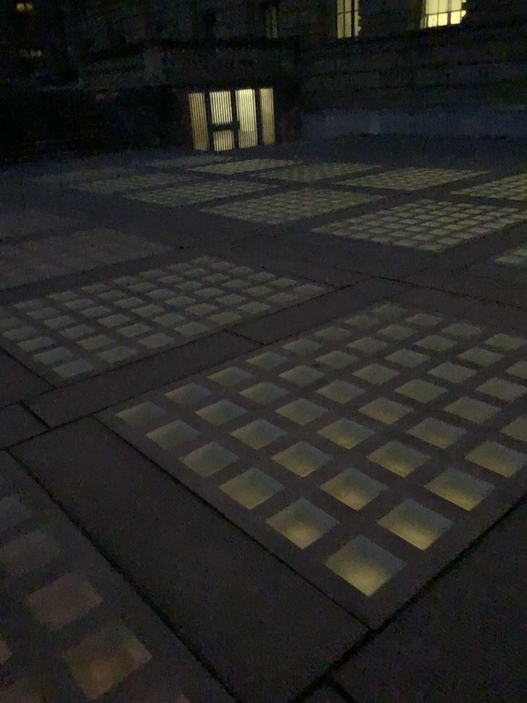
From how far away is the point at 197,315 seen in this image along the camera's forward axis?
12.9 feet

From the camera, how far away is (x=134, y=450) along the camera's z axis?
2.44 metres

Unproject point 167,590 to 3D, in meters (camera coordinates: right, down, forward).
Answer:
(-0.28, 0.73, 1.73)

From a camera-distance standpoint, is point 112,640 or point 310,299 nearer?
point 112,640

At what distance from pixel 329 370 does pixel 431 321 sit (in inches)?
36.4

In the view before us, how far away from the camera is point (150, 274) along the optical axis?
15.8 ft

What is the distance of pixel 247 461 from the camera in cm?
233

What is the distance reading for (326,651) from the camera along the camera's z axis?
1.51 meters

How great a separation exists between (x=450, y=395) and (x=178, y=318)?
1895 mm

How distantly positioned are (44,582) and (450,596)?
3.99 ft

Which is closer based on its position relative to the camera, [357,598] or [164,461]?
[357,598]

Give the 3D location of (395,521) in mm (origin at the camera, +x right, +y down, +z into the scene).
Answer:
(447, 598, 1964)

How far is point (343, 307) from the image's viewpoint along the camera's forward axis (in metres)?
3.93

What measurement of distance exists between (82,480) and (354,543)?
1.07m

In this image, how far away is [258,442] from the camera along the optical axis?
2.46 m

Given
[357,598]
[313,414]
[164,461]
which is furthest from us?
[313,414]

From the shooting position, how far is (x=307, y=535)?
6.33ft

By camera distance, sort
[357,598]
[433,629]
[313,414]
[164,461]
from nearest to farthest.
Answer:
[433,629], [357,598], [164,461], [313,414]

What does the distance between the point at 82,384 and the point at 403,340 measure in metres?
1.79

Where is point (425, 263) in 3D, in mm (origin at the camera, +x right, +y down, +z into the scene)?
(1313, -645, 4703)

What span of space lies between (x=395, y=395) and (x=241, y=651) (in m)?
1.52

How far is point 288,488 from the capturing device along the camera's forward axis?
216 cm

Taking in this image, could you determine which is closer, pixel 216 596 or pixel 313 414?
pixel 216 596
